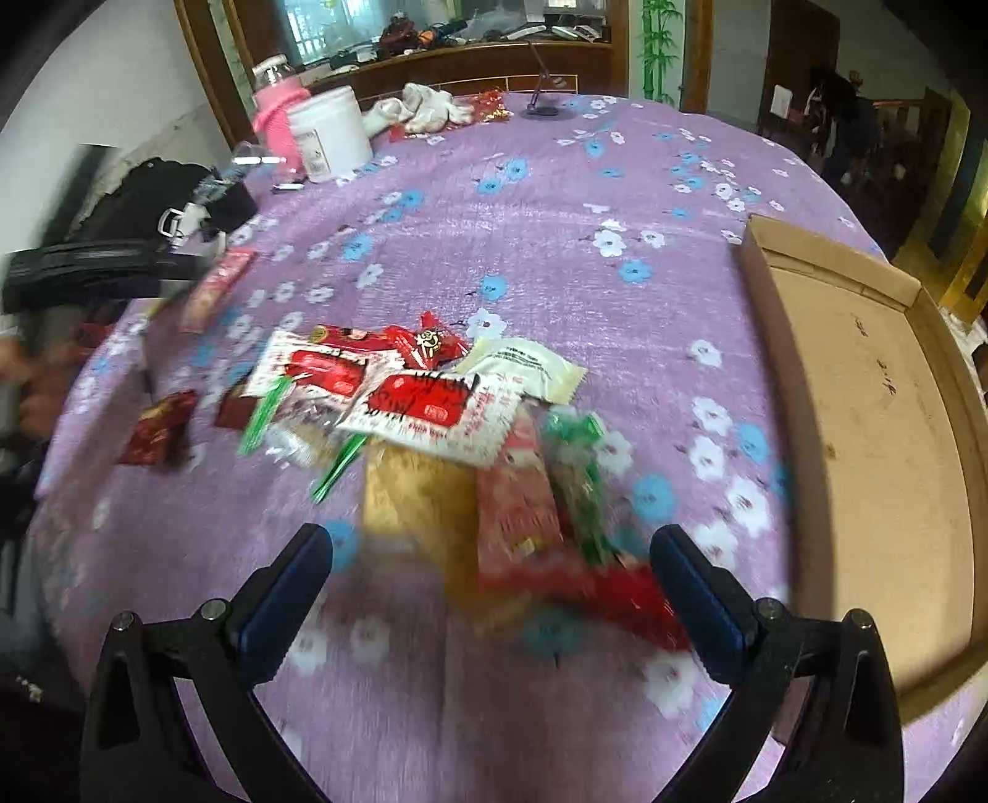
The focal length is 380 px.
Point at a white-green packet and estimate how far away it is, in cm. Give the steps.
Location: (525, 368)
Endpoints: (471, 349), (578, 385)
Span in pixels = sqrt((578 - 471)^2 + (385 - 349)^2) = 113 px
Physical span: about 5.4 cm
Distance = focal length * physical span / span in pixels = 380 * 5.4 / 113 = 18.2 cm
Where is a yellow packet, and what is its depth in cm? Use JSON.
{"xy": [414, 501], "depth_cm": 14.7}
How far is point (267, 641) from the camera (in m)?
0.06
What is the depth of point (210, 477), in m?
0.17
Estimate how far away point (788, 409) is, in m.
0.14
